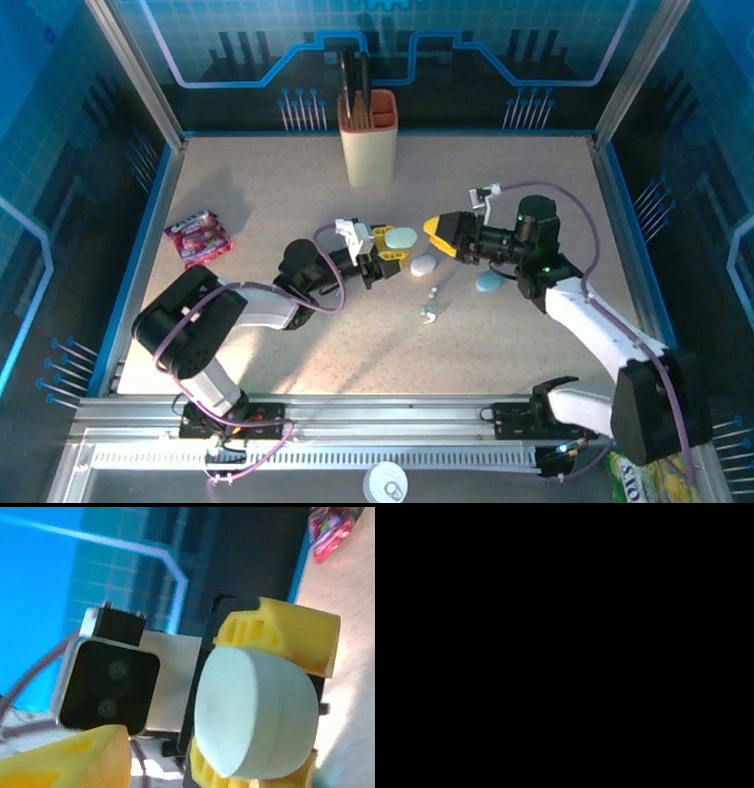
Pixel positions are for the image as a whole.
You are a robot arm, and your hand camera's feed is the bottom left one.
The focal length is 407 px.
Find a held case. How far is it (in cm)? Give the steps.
Pixel: (257, 710)
Endpoints: (249, 779), (262, 651)
Size in the image = sqrt((262 - 249)^2 + (779 - 651)^2) = 129 px
Actual size ≈ 3.8 cm
Depth = focal length * actual size / size in the image = 407 * 3.8 / 129 = 12.0 cm
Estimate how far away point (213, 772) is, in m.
0.158
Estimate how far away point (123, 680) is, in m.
0.188
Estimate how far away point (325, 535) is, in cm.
59.1
